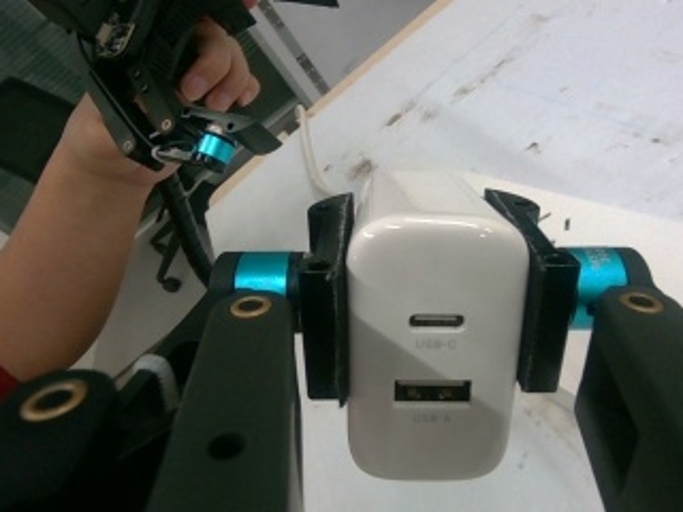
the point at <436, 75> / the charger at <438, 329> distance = 415 millimetres
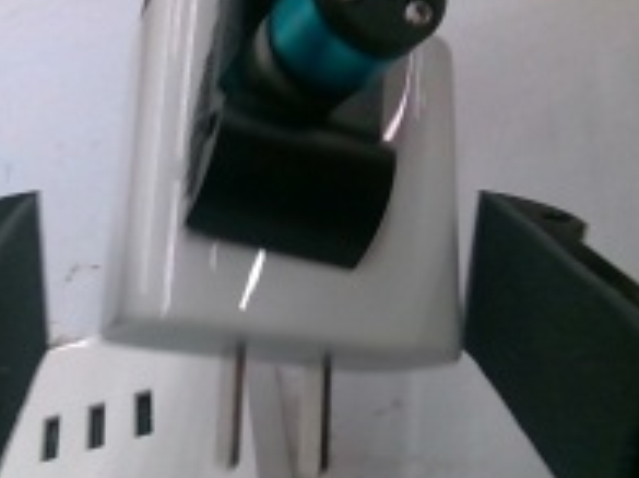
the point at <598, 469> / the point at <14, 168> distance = 299 millimetres
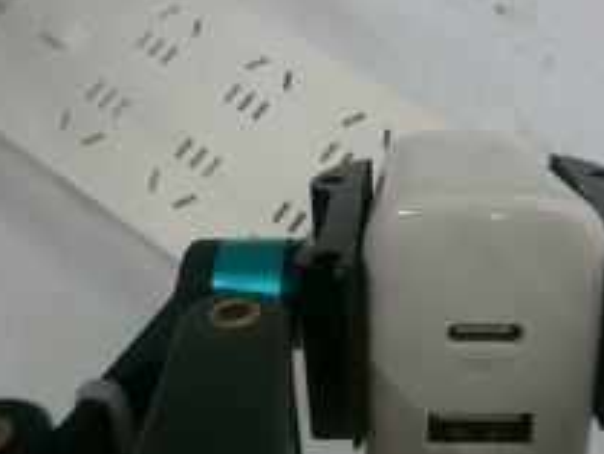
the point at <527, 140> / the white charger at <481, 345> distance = 169 millimetres
